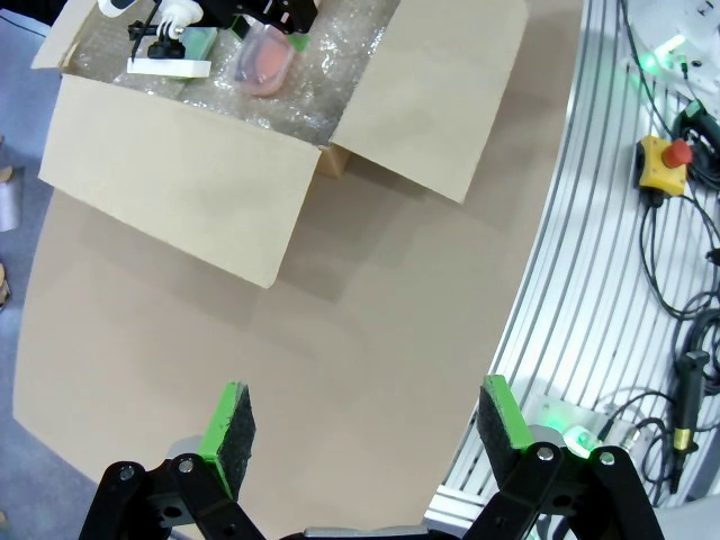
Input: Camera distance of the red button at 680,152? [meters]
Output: The red button at 680,152 is at a depth of 0.438 m.
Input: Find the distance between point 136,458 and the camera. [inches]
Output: From the lens, point 136,458 is about 16.5 in away.
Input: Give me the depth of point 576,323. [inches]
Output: In camera coordinates, point 576,323 has a depth of 21.1 in.
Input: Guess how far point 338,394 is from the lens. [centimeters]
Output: The camera is separated from point 338,394 by 41.0 cm.
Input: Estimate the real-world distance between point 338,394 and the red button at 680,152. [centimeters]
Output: Point 338,394 and the red button at 680,152 sit about 56.9 cm from each other.
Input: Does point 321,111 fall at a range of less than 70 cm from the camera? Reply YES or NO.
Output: YES.
